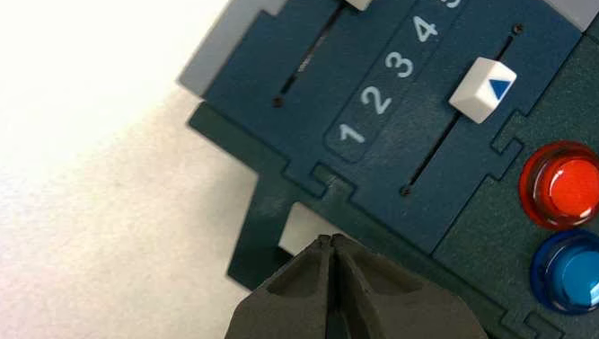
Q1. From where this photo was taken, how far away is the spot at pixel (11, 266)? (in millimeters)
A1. 212 mm.

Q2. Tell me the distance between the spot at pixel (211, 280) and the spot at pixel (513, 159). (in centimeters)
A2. 16.3 cm.

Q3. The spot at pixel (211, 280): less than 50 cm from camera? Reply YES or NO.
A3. YES.

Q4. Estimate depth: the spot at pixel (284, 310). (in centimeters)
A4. 8.1 cm.

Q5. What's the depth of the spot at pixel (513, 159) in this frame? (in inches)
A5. 5.6 in.

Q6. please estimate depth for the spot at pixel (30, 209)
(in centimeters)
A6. 21.1 cm.

